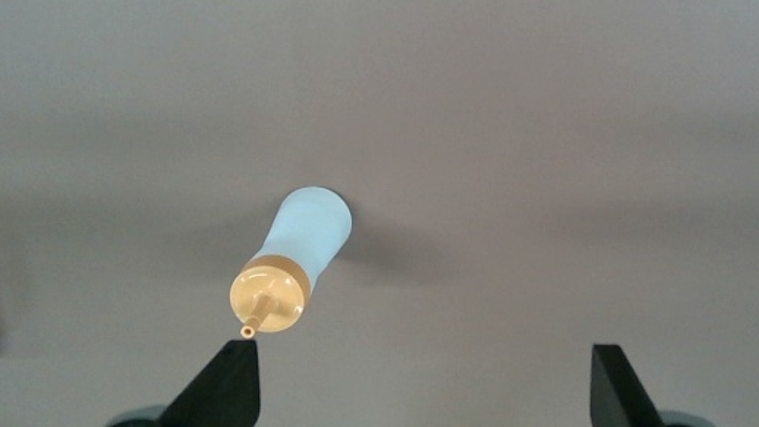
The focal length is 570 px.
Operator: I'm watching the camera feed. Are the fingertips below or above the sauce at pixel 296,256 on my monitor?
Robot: below
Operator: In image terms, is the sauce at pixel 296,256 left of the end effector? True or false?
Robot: true
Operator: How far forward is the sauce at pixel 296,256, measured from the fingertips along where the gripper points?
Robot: 255 millimeters
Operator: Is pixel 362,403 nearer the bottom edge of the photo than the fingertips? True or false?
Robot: true
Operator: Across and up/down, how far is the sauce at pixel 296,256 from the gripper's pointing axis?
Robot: left 114 millimeters, down 49 millimeters
